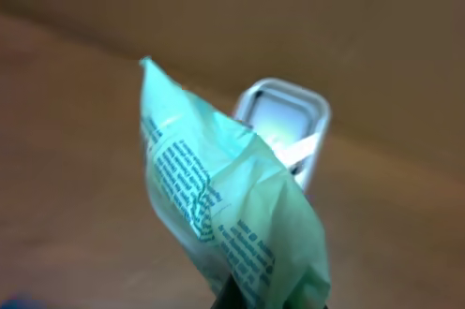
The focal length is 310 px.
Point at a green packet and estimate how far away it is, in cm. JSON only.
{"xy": [231, 205], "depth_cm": 7.9}
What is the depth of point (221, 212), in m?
0.079
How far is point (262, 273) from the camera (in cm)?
7.2
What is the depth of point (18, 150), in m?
0.325
